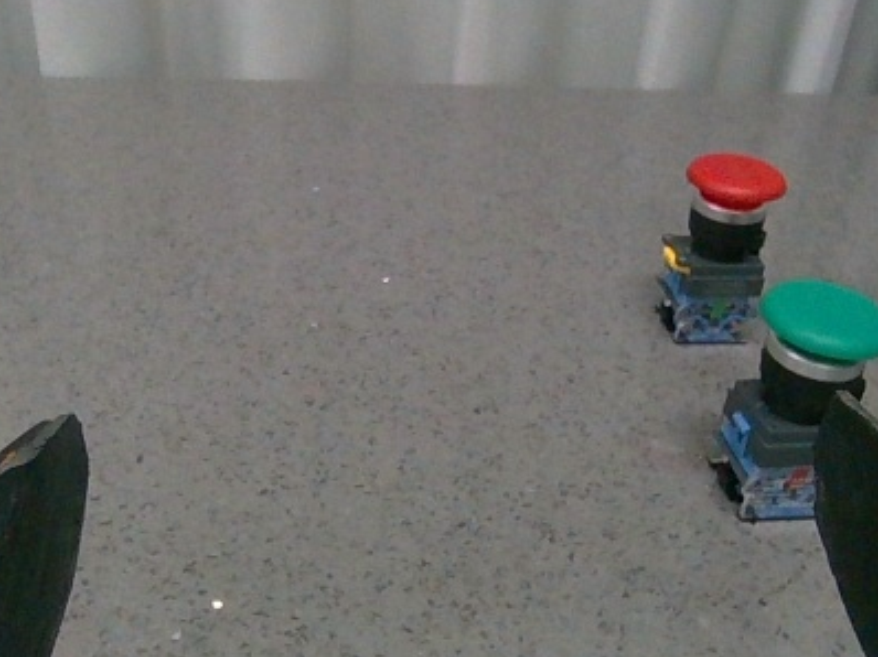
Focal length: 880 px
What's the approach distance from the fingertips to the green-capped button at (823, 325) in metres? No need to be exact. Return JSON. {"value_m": 0.14}
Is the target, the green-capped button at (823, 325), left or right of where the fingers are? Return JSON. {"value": "right"}
